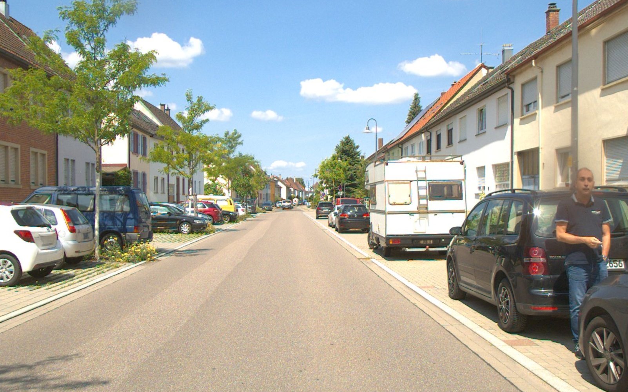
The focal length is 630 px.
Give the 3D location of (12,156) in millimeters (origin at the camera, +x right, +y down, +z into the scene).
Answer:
(-13048, -1623, 27162)

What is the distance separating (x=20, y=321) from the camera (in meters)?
8.64

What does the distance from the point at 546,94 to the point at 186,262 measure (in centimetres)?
1510

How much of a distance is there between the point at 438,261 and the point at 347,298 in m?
6.68

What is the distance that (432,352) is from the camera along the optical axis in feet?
21.6

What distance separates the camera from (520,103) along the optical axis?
87.5 feet

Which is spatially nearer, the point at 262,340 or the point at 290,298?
the point at 262,340

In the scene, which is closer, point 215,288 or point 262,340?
point 262,340

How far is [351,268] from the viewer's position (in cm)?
1526

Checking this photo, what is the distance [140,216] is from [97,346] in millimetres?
12255

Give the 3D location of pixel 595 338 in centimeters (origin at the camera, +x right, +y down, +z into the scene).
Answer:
(238, 115, 540)

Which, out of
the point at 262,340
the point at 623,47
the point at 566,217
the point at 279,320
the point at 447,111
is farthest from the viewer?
the point at 447,111

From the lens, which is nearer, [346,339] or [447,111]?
[346,339]

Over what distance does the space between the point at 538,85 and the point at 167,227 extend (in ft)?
59.4

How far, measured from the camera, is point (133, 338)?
725cm

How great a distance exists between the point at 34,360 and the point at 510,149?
81.7 feet

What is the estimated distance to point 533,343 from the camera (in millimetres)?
6987

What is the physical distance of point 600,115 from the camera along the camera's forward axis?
19537 mm

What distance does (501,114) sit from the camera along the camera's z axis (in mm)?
29504

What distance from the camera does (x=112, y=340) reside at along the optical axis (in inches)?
281

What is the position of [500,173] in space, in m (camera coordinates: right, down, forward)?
(8.77, -1.00, 29.95)

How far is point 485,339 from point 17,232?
8722 millimetres

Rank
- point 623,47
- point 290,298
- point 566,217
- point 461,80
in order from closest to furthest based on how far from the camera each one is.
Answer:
point 566,217, point 290,298, point 623,47, point 461,80
